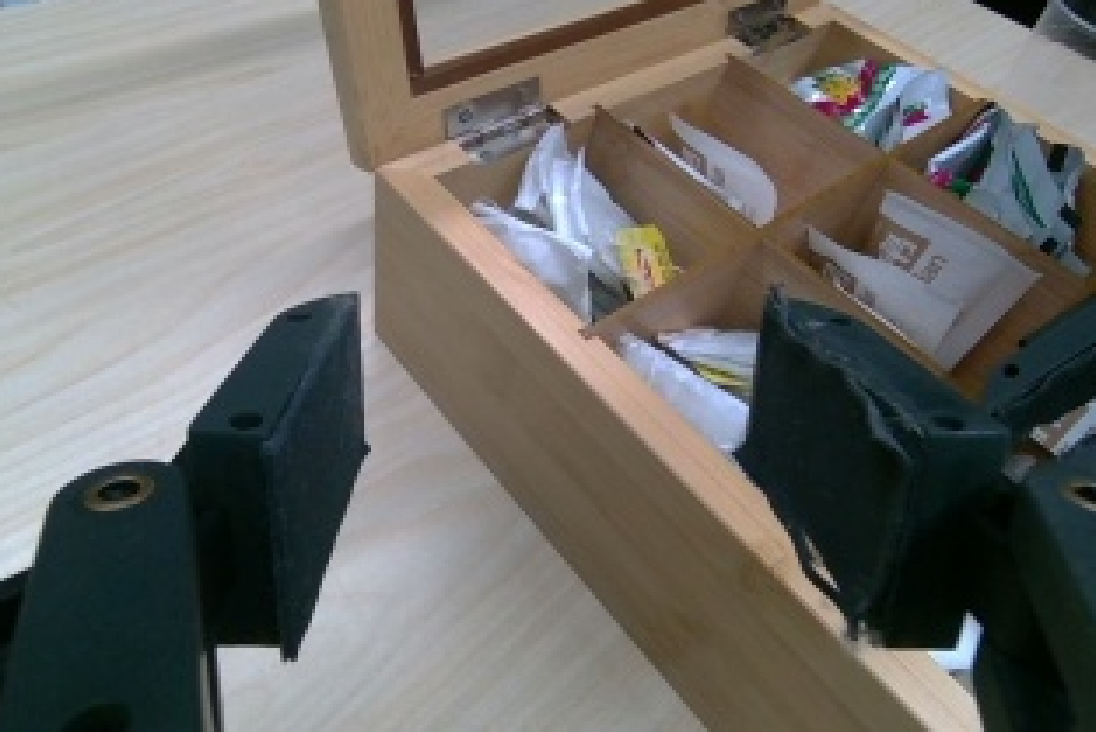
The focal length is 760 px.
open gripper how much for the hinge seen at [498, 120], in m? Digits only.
0.019

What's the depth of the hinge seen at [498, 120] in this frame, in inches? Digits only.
9.4

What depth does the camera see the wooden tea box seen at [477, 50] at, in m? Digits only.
0.233

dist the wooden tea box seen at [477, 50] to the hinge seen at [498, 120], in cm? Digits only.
2.2

